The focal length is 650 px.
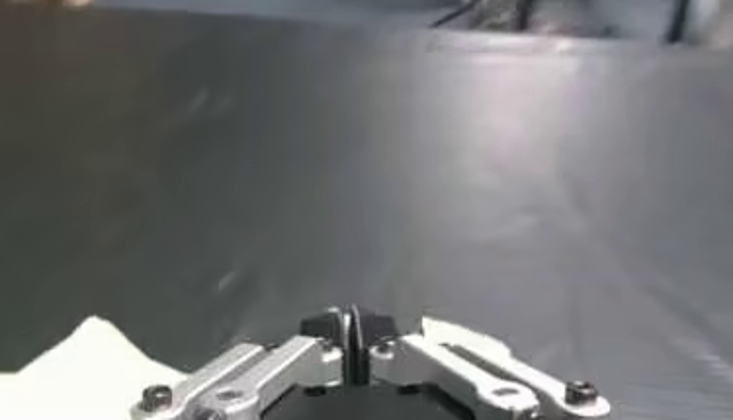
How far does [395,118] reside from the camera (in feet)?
1.22

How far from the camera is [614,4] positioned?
9.981 ft

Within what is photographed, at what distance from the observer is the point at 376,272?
0.873 ft

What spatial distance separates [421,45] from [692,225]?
0.22m

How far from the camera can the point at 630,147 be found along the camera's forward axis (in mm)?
353

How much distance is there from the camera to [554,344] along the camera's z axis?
239 mm

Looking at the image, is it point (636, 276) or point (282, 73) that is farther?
point (282, 73)

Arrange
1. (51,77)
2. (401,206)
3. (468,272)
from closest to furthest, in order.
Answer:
1. (468,272)
2. (401,206)
3. (51,77)

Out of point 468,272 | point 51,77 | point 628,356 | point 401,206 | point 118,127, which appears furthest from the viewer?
point 51,77

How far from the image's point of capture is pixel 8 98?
0.38m

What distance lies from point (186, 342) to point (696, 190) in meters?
0.25

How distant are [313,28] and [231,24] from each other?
6.4cm

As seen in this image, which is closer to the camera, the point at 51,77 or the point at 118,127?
the point at 118,127

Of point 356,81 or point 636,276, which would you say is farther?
point 356,81

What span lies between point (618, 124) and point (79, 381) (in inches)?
12.08

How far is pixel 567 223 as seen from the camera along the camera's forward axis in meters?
0.30

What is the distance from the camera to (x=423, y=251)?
27.8cm

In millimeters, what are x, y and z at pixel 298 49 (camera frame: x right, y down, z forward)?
(-49, -113, 446)

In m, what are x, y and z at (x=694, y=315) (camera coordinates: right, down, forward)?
(0.123, 0.039, 0.254)

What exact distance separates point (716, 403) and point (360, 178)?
0.563 ft

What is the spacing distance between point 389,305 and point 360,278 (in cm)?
1.8

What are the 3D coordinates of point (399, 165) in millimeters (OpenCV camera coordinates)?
(16, -23, 331)

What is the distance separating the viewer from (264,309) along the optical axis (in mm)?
246
